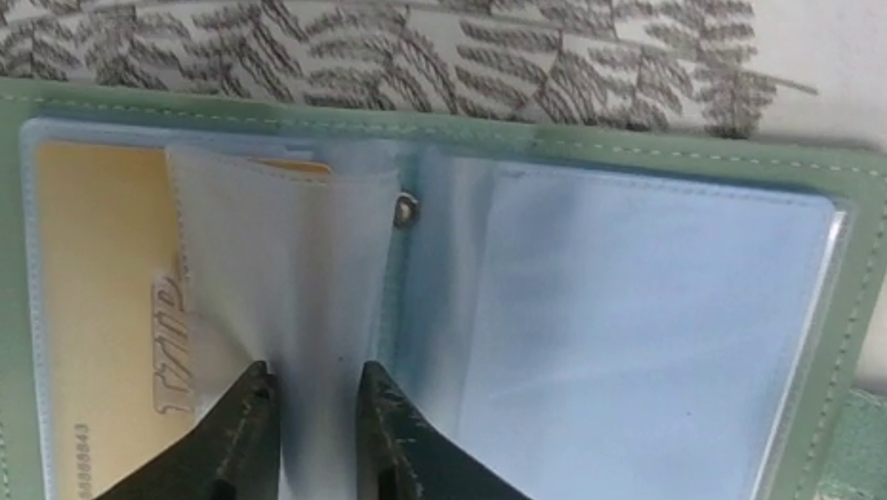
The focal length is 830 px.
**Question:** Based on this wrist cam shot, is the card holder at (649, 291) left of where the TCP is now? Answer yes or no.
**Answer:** No.

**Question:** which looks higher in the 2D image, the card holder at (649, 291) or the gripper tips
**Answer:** The card holder at (649, 291).

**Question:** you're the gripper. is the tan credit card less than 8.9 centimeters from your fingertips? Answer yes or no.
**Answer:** Yes.

